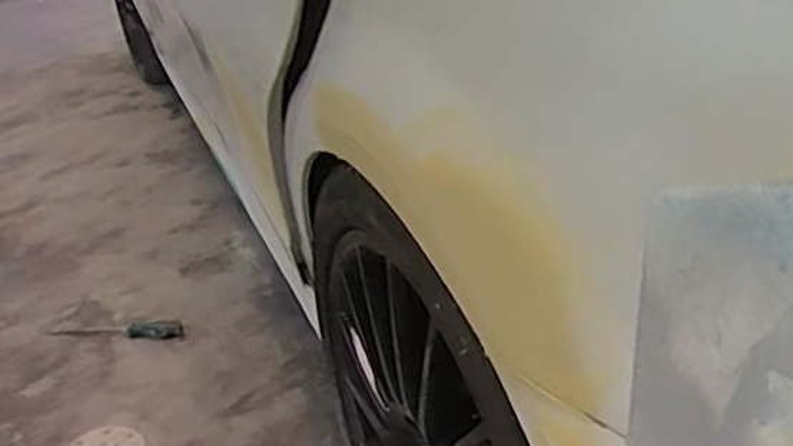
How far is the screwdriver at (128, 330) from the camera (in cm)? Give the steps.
Edges: (47, 333), (181, 323)
Physical span across the view ≈ 26.1 cm
Span in the image = sqrt((181 - 47)^2 + (333 - 323)^2) = 134 px
Focal length ≈ 830 px
Distance = focal length * physical span / span in the image = 830 * 26.1 / 134 = 161.7 cm
